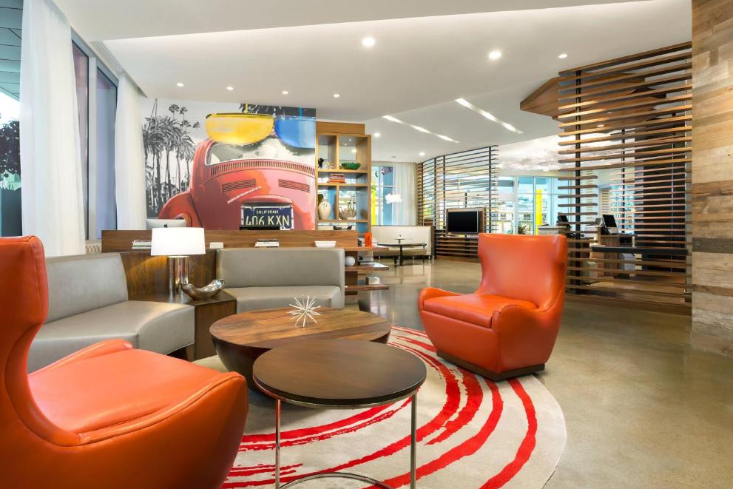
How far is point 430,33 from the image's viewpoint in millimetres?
4375

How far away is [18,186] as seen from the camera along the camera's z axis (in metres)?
3.42

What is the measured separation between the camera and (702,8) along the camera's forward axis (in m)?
3.37

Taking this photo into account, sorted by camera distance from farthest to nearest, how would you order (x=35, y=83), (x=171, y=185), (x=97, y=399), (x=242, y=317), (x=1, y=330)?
(x=171, y=185) > (x=35, y=83) > (x=242, y=317) > (x=97, y=399) > (x=1, y=330)

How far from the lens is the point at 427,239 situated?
11.8m

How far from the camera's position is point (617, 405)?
7.49 feet

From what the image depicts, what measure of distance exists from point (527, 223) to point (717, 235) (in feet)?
38.3

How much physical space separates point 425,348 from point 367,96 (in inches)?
172

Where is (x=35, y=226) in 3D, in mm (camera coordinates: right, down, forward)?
(-2620, -141, 3344)

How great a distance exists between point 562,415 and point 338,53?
4.29 metres

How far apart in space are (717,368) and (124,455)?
3536 millimetres

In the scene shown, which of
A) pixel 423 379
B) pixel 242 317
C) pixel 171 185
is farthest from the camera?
pixel 171 185

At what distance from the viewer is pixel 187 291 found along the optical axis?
10.1ft

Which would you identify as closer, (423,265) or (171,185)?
(171,185)

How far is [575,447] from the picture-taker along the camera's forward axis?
1.84 metres

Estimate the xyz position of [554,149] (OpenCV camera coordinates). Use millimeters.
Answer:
(4950, -2495, 11124)

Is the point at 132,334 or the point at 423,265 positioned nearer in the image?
the point at 132,334

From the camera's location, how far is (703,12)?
3360mm

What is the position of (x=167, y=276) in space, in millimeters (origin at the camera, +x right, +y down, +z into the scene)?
(-1732, 276, 3674)

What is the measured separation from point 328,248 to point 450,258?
8443 mm

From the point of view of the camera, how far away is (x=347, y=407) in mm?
1242

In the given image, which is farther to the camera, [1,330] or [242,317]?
[242,317]

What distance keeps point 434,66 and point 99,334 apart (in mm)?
4629
